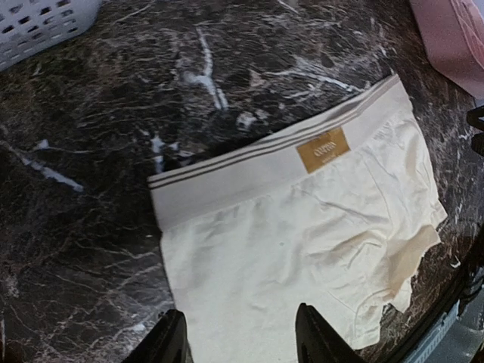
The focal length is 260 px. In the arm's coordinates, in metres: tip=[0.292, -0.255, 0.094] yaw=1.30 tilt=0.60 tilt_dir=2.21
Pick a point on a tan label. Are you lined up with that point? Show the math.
Tan label: pixel (316, 153)
Where the gripper would land, going straight down: (193, 267)
Offset right in the image ~ 0.100 m
Offset up in the image ~ 0.081 m
Image right, in the arm's axes = (cos(yaw), sin(yaw)) = (cos(1.30), sin(1.30)) = (0.267, 0.964)
Image up, in the arm's axes = (-sin(yaw), cos(yaw)) = (-0.964, 0.267)
Move = offset right * image right + offset up * image up = 0.100 * (0.267, 0.964) + 0.081 * (-0.964, 0.267) = (-0.051, 0.118) m
New position = tip + move = (0.292, -0.255) + (-0.051, 0.118) = (0.241, -0.137) m
Length of the move = sqrt((-0.051)**2 + 0.118**2) = 0.129 m
Lined up (within 0.02 m)? 0.129 >= 0.02, so no
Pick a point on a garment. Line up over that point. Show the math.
Garment: pixel (321, 215)
Where the gripper would land, going straight down: (193, 267)
Offset right in the image ~ 0.108 m
Offset up in the image ~ 0.030 m
Image right, in the arm's axes = (cos(yaw), sin(yaw)) = (cos(1.30), sin(1.30)) = (0.267, 0.964)
Image up, in the arm's axes = (-sin(yaw), cos(yaw)) = (-0.964, 0.267)
Move = offset right * image right + offset up * image up = 0.108 * (0.267, 0.964) + 0.030 * (-0.964, 0.267) = (0.000, 0.112) m
New position = tip + move = (0.292, -0.255) + (0.000, 0.112) = (0.292, -0.143) m
Length of the move = sqrt(0.000**2 + 0.112**2) = 0.112 m
Lined up already (within 0.02 m)? 0.112 >= 0.02, so no
